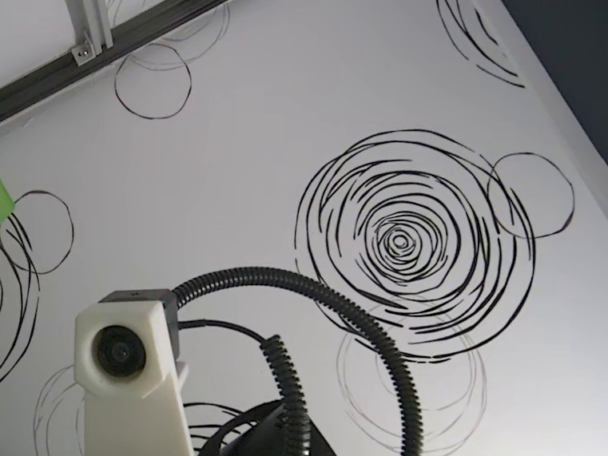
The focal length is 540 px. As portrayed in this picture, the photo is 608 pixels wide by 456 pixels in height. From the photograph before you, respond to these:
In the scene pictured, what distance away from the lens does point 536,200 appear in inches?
35.76

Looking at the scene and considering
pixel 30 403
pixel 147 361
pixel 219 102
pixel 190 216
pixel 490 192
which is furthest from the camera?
pixel 490 192

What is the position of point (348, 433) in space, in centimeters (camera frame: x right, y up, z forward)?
(5.8, -26.2, 75.4)

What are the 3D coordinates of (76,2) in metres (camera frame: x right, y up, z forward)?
(-0.319, 0.301, 0.751)

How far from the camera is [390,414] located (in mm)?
776

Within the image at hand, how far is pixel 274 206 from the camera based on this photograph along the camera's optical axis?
816 millimetres

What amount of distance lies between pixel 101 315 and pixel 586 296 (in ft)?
2.742

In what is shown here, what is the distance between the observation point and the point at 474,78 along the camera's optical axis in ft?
3.077

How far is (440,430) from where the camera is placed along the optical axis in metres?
0.803

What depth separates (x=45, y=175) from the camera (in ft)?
2.456

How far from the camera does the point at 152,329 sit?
184 millimetres

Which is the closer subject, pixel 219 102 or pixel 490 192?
pixel 219 102

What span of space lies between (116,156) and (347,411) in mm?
475

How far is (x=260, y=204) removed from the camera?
0.812m

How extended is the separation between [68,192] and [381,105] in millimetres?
475

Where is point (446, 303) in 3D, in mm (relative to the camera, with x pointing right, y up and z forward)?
(185, -105, 844)

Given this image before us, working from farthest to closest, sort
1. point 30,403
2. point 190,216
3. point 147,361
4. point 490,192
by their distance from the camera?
1. point 490,192
2. point 190,216
3. point 30,403
4. point 147,361

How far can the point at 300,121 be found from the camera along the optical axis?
2.815 ft

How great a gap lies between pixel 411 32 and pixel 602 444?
23.72 inches

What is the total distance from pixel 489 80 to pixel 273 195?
35.1 centimetres

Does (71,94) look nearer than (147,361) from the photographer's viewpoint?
No

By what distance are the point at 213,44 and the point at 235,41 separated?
0.032 m

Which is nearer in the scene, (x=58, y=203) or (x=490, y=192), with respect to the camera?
(x=58, y=203)
